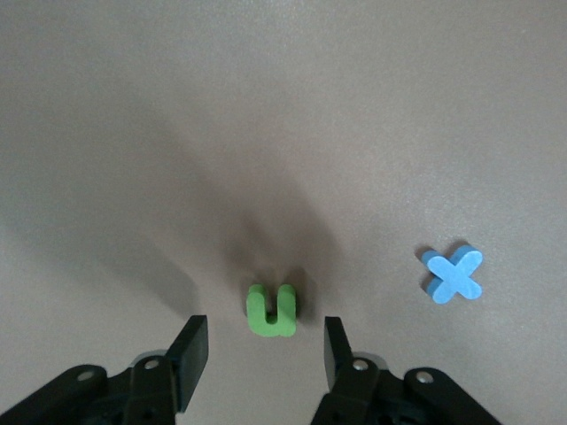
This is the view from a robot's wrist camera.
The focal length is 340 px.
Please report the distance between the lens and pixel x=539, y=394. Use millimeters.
~175 millimeters
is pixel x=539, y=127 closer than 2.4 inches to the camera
no
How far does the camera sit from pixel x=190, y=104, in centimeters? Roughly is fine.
~14 centimeters
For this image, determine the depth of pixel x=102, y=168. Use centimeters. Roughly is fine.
~15 centimeters
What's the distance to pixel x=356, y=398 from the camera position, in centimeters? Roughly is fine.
~9 centimeters
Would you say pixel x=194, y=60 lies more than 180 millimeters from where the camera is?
no
